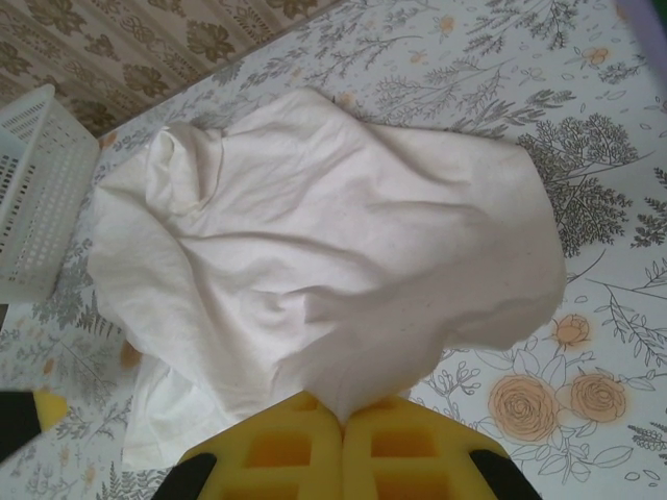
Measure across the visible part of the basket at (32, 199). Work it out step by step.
True span ≈ 31.0 cm
Opposite edges: (50, 84), (50, 295)
Span in the image = 295 − 84 = 211 px
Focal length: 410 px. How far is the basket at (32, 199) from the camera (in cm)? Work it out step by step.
Distance = focal length × true span ÷ span in the image = 410 × 31.0 ÷ 211 = 60.2 cm
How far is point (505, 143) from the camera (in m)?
0.31
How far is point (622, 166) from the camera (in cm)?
26.4
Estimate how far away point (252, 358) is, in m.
0.36
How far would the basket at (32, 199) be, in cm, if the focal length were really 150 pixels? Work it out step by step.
Distance = focal length × true span ÷ span in the image = 150 × 31.0 ÷ 211 = 22.0 cm
